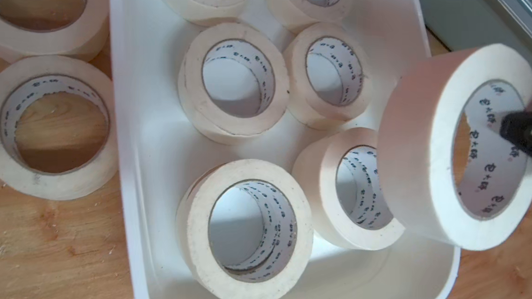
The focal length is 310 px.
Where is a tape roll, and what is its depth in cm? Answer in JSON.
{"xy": [39, 76], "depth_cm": 26.0}
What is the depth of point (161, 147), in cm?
31.9
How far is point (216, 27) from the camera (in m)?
0.319
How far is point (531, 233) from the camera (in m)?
0.517
